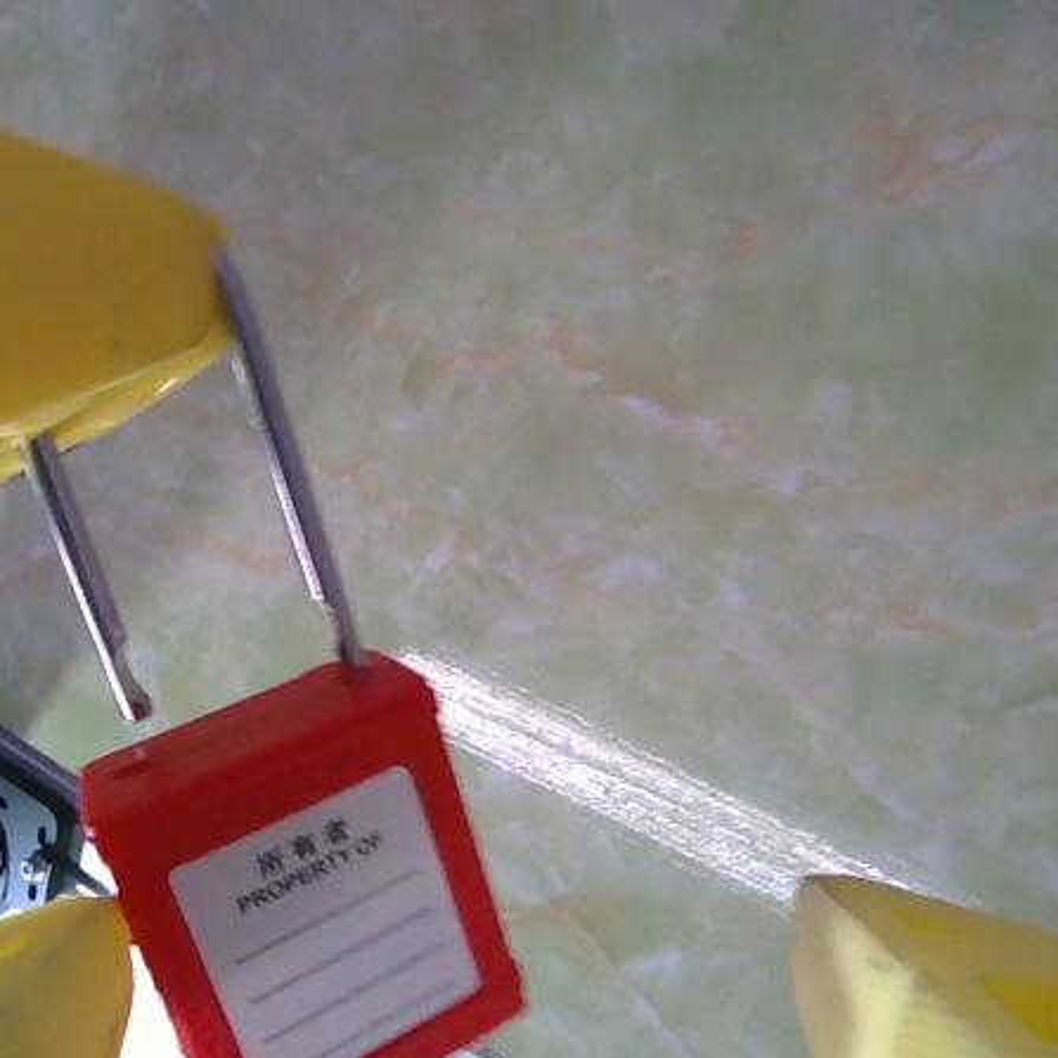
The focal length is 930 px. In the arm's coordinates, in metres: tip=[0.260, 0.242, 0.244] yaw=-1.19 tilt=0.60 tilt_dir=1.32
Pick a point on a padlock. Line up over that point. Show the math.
Padlock: at (285, 841)
Where the gripper would land: (502, 891)
Gap right in the picture ≈ -0.018 m
Gap up in the picture ≈ 0.008 m
Picture right, in the arm's axes = (cos(yaw), sin(yaw)) = (cos(-1.19), sin(-1.19)) = (0.372, -0.928)
Picture up, in the arm's axes = (-sin(yaw), cos(yaw)) = (0.928, 0.372)
Move = gap right * picture right + gap up * picture up = -0.018 * (0.372, -0.928) + 0.008 * (0.928, 0.372) = (0.001, 0.020) m
Target = tip + move = (0.260, 0.242) + (0.001, 0.020) = (0.261, 0.262) m
Length of the move = sqrt(0.001^2 + 0.020^2) = 0.02002 m
Lined up before moving (within 0.02 m)? 0.02002 >= 0.02, so no
